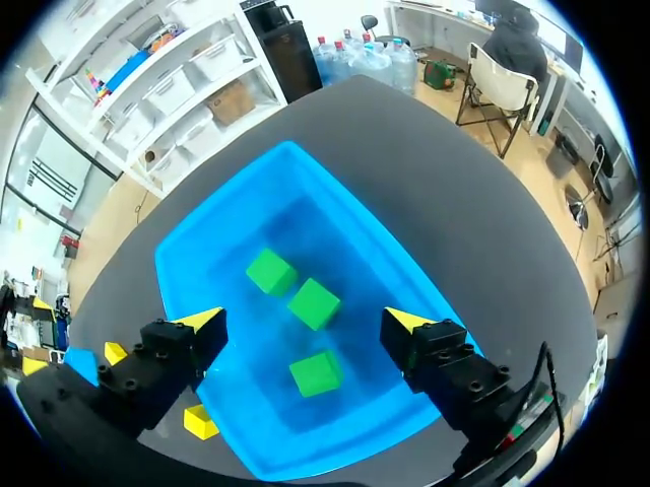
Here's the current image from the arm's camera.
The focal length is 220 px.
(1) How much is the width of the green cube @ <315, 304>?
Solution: Around 0.032m, I'd say.
